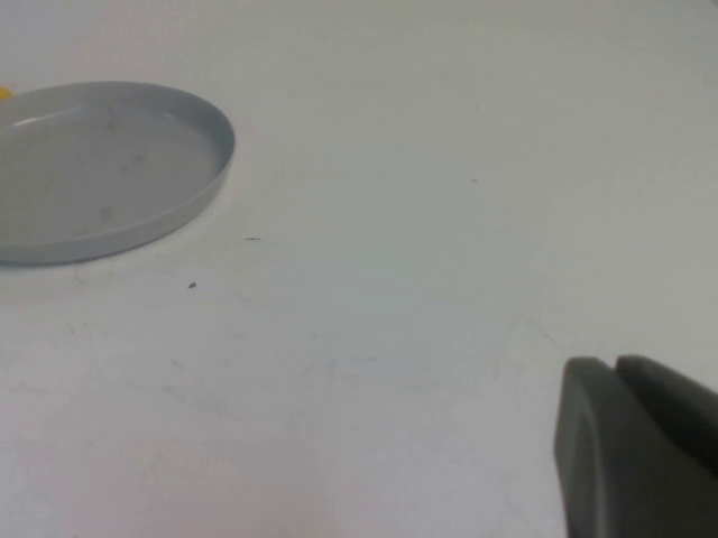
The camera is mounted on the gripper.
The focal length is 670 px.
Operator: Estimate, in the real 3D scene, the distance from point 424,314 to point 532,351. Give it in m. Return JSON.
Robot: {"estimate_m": 0.056}
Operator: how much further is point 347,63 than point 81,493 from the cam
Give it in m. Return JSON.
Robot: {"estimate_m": 0.308}
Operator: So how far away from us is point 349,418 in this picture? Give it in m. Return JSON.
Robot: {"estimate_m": 0.295}
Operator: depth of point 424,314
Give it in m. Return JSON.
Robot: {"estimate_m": 0.347}
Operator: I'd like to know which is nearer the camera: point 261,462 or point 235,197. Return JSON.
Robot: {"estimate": "point 261,462"}
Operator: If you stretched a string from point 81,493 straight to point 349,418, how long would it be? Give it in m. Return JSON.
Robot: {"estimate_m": 0.110}
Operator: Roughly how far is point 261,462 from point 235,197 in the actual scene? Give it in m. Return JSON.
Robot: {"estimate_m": 0.189}
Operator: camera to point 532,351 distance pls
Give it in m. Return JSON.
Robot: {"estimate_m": 0.332}
